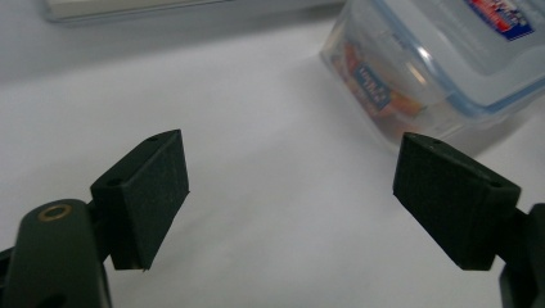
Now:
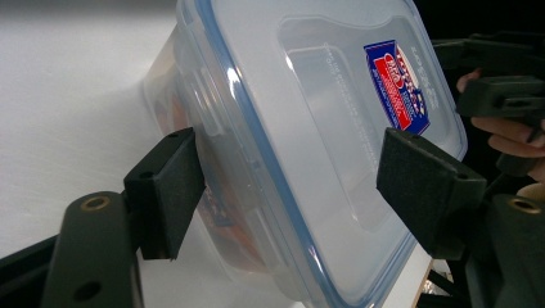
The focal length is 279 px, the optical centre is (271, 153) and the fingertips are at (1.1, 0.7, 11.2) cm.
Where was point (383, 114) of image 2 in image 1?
[481, 22]
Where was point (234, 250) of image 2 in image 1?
[392, 122]
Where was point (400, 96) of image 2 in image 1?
[496, 14]
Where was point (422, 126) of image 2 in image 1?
[524, 31]
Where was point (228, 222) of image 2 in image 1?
[387, 100]
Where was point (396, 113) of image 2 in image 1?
[494, 22]
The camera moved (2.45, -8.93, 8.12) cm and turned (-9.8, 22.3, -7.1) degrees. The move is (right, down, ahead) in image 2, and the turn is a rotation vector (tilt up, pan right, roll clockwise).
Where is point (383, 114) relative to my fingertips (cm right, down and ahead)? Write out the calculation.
Match in image 1: (481, 22)
Lens distortion: small
Corrected for the turn = (481, 22) rotated by (9.8, -22.3, 7.1) degrees = (368, 10)
Shift in y = 10 − 114 = -104 px
Pixels from centre = 10 − 153 = -143 px
Depth = (focal length × move down − pixels from centre × move ahead) / shift = (279 × (-8.93) − (-143) × 8.12) / (-104) = (-2491.47 − (-1161.16)) / (-104) = -1330.31 / (-104) = 12.8 cm
Right of the camera = (x − centre x) × depth / focal length = (383 − 271) × 12.8 / 279 = 5.1 cm
Down from the camera = (y − centre y) × depth / focal length = (114 − 153) × 12.8 / 279 = -1.8 cm
Offset = (right, down, depth) − fingertips = (5.1, -1.8, 12.8) − (1.1, 0.7, 11.2) = (4.0, -2.5, 1.6) cm
Is that point where the fingertips would close? no
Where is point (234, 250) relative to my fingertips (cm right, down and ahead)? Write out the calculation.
Match in image 1: (392, 122)
Lens distortion: small
Corrected for the turn = (392, 122) rotated by (9.8, -22.3, 7.1) degrees = (284, 85)
Shift in y = 85 − 250 = -165 px
Pixels from centre = 85 − 153 = -68 px
Depth = (focal length × move down − pixels from centre × move ahead) / shift = (279 × (-8.93) − (-68) × 8.12) / (-165) = (-2491.47 − (-552.16)) / (-165) = -1939.31 / (-165) = 11.8 cm
Right of the camera = (x − centre x) × depth / focal length = (234 − 271) × 11.8 / 279 = -1.6 cm
Down from the camera = (y − centre y) × depth / focal length = (250 − 153) × 11.8 / 279 = 4.1 cm
Offset = (right, down, depth) − fingertips = (-1.6, 4.1, 11.8) − (1.1, 0.7, 11.2) = (-2.7, 3.4, 0.6) cm
Is that point where the fingertips would close? no
